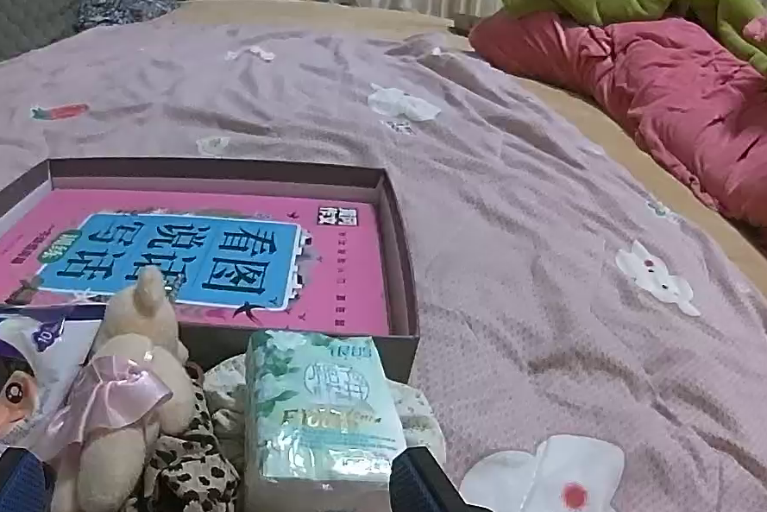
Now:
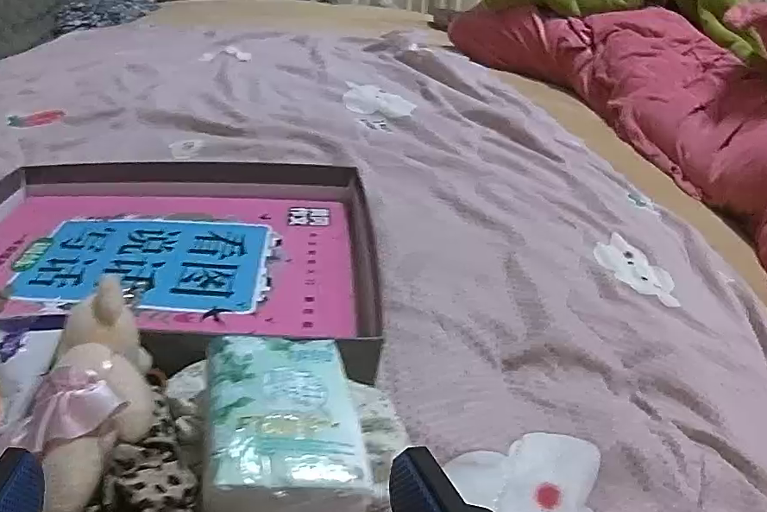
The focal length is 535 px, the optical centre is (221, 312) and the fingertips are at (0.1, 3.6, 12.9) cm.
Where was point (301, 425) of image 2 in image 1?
[344, 419]
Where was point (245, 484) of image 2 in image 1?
[292, 477]
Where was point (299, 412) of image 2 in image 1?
[343, 406]
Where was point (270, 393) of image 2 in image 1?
[314, 387]
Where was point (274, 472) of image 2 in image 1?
[320, 465]
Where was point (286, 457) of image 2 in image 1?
[331, 450]
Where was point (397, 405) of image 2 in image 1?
[431, 403]
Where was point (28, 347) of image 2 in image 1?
[65, 337]
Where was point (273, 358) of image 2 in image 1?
[316, 353]
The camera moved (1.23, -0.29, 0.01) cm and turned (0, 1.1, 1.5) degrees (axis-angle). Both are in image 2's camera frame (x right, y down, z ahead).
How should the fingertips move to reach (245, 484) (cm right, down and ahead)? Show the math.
In image 1: (292, 477)
Lens distortion: small
With the camera's turn undone = (292, 477) rotated by (0, -1.1, -1.5) degrees = (286, 475)
Parallax in x = 286 − 245 = 41 px
Pixels from centre = 286 − 221 = 65 px
Depth = (focal length × move right − pixels from centre × move ahead) ÷ parallax = (535 × 1.23 − 65 × 0.01) ÷ 41 = (658.05 − 0.65) ÷ 41 = 657.4 ÷ 41 = 16.0 cm
Right of the camera ≈ 0.7 cm
Down from the camera ≈ 5.4 cm
Offset = (right, down, depth) − fingertips = (0.7, 5.4, 16.0) − (0.1, 3.6, 12.9) = (0.6, 1.8, 3.1) cm
Would closing now pinch that exact spot? no
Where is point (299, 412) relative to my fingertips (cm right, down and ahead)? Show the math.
In image 1: (343, 406)
Lens distortion: small
With the camera's turn undone = (343, 406) rotated by (0, -1.1, -1.5) degrees = (335, 403)
Parallax in x = 335 − 299 = 36 px
Pixels from centre = 335 − 221 = 114 px
Depth = (focal length × move right − pixels from centre × move ahead) ÷ parallax = (535 × 1.23 − 114 × 0.01) ÷ 36 = (658.05 − 1.14) ÷ 36 = 656.91 ÷ 36 = 18.2 cm
Right of the camera = (x − centre x) × depth ÷ focal length = (299 − 221) × 18.2 ÷ 535 = 2.7 cm
Down from the camera = (y − centre y) × depth ÷ focal length = (412 − 312) × 18.2 ÷ 535 = 3.4 cm
Offset = (right, down, depth) − fingertips = (2.7, 3.4, 18.2) − (0.1, 3.6, 12.9) = (2.6, -0.2, 5.3) cm
Would closing now pinch that exact spot? no
